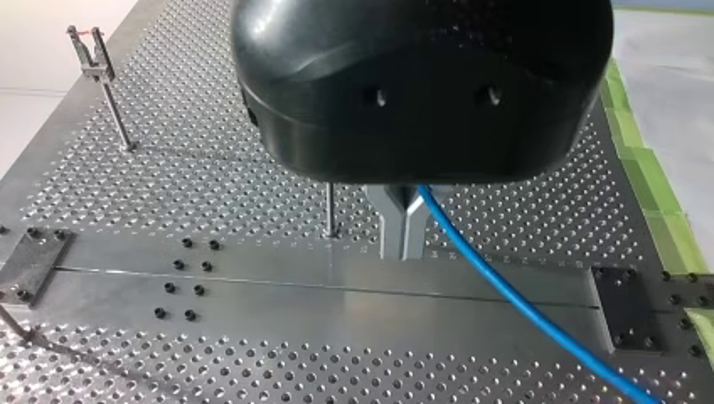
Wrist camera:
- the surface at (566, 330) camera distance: 51.5 centimeters
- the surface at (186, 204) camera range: 61.4 centimeters
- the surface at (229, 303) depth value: 52.3 centimeters
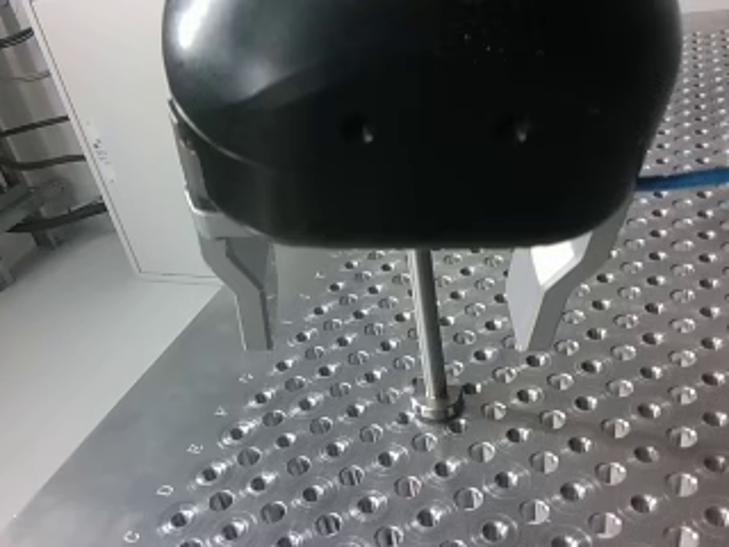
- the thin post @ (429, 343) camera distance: 23.8 centimeters
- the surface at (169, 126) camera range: 150.0 centimeters
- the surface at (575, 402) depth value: 24.8 centimeters
